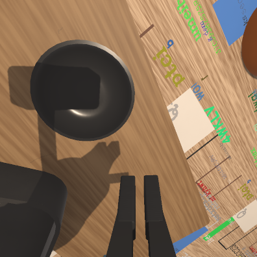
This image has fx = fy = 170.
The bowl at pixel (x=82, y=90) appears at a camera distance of 7.2 in.
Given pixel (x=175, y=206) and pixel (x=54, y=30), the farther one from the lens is pixel (x=175, y=206).
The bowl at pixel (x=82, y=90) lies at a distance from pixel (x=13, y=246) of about 9.4 in.
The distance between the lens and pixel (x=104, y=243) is 10.8 in.
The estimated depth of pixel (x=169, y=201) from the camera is 10.5 in.
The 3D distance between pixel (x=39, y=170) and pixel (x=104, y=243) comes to 6.5 in.
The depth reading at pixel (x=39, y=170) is 8.3 in.
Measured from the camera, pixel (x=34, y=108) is 7.2 in away.
